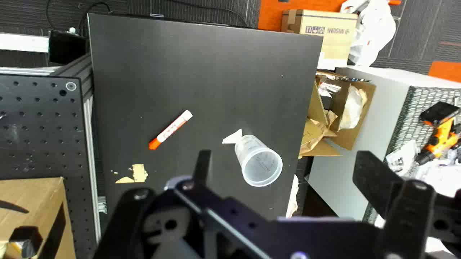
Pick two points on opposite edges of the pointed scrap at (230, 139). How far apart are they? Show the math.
Real span ≈ 5.4 cm
Edges: (223, 144), (242, 133)
Apparent span = √((242 − 223)² + (144 − 133)²) = 22 px
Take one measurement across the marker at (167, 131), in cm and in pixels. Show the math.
Real span ≈ 12.8 cm
Edges: (149, 148), (190, 112)
Apparent span = √((190 − 149)² + (148 − 112)²) = 55 px
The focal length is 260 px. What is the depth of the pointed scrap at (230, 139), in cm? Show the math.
Depth = focal length × real span / apparent span = 260 × 5.4 / 22 = 63.8 cm
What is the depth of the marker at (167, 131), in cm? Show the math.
Depth = focal length × real span / apparent span = 260 × 12.8 / 55 = 60.5 cm
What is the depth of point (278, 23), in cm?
133.1
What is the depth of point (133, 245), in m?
0.082
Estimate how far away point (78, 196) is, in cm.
52.3
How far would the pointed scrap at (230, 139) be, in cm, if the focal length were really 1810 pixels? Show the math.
Depth = focal length × real span / apparent span = 1810 × 5.4 / 22 = 444.3 cm
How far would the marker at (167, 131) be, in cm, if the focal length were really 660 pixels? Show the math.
Depth = focal length × real span / apparent span = 660 × 12.8 / 55 = 153.6 cm
